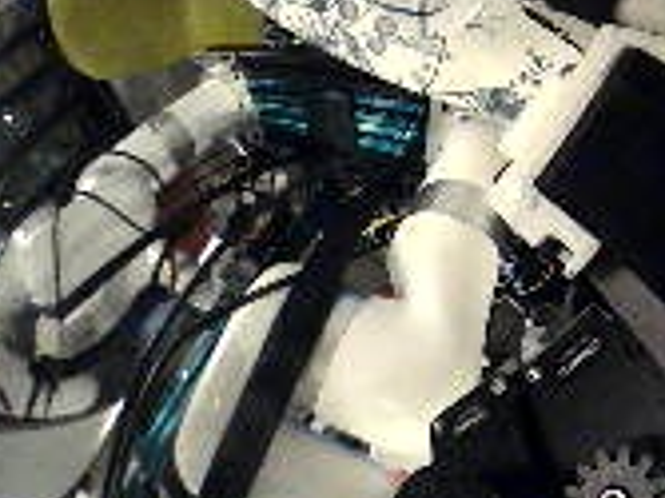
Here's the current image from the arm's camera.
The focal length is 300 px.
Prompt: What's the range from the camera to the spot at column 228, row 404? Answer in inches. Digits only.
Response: 6.9

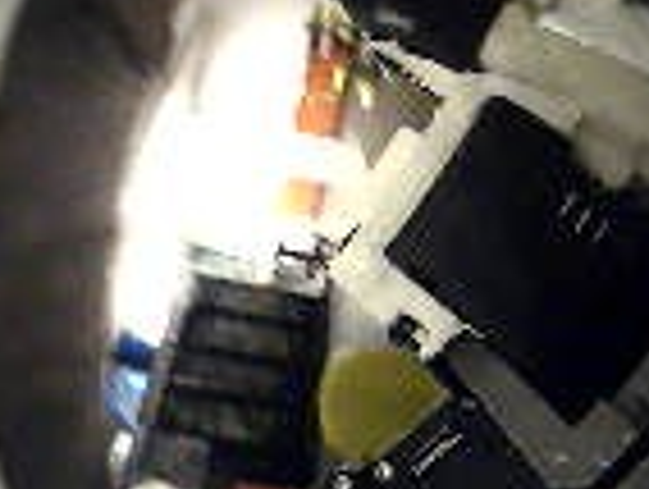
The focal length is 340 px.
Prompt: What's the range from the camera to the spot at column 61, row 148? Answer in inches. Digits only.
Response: 67.4

